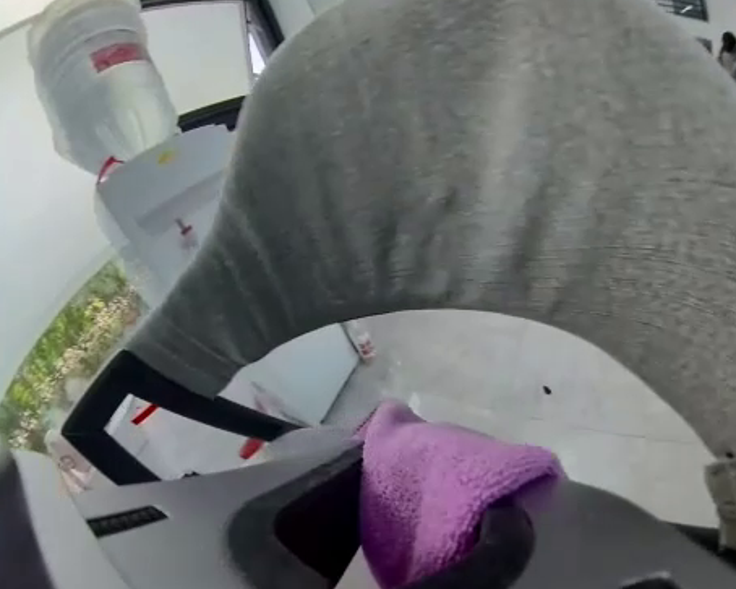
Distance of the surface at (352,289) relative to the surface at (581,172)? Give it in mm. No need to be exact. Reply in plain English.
roughly 191 millimeters

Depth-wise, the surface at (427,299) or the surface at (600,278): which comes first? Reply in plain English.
Going with the surface at (600,278).

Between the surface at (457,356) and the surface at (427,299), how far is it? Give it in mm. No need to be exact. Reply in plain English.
Somewhere around 641 millimeters.

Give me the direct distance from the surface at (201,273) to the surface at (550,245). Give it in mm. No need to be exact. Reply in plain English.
They're about 283 millimeters apart.

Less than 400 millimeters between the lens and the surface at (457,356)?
no

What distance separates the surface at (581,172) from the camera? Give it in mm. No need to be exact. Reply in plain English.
Estimated at 89 millimeters.

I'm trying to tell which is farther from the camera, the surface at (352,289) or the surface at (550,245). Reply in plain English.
The surface at (352,289).

